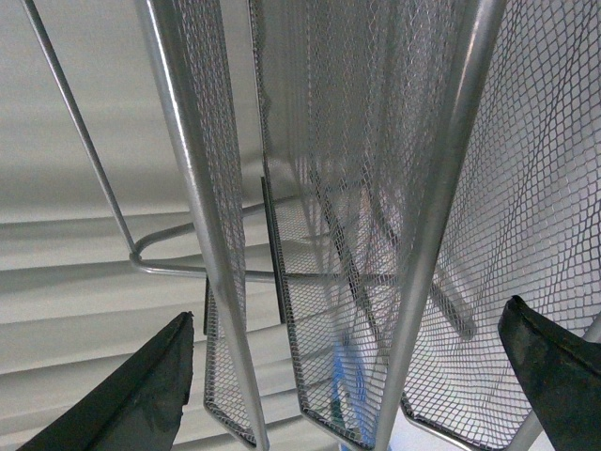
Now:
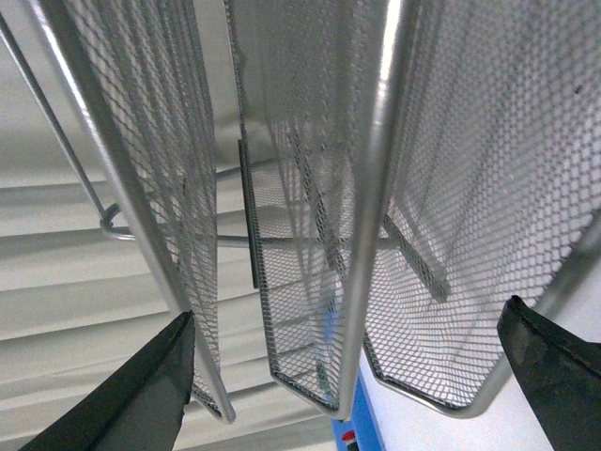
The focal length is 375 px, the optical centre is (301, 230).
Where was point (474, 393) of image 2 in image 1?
[512, 435]
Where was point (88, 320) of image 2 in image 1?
[103, 352]
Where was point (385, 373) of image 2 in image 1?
[416, 412]
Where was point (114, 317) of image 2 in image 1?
[128, 349]
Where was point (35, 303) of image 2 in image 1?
[52, 333]
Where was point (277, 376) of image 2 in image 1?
[306, 413]
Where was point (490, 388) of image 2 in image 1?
[529, 432]
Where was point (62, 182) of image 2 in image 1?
[90, 215]
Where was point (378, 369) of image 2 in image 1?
[409, 408]
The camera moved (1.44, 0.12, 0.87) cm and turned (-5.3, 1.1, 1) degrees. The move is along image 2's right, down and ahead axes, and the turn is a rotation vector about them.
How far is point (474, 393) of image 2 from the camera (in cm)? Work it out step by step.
Same point in image 1: (512, 435)
Lens distortion: small
Without the rotation = (512, 435) rotated by (5.3, -1.1, -1) degrees = (497, 387)
Shift in x = 497 - 474 = 23 px
Pixels from centre = 497 - 301 = 196 px
Depth = (focal length * move right - pixels from centre * move ahead) / shift = (375 * 1.44 - 196 * 0.87) / 23 = (540 - 170.52) / 23 = 369.48 / 23 = 16.1 cm
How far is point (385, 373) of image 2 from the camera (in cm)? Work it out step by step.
Same point in image 1: (416, 412)
Lens distortion: small
Without the rotation = (416, 412) rotated by (5.3, -1.1, -1) degrees = (407, 368)
Shift in x = 407 - 385 = 22 px
Pixels from centre = 407 - 301 = 106 px
Depth = (focal length * move right - pixels from centre * move ahead) / shift = (375 * 1.44 - 106 * 0.87) / 22 = (540 - 92.22) / 22 = 447.78 / 22 = 20.4 cm
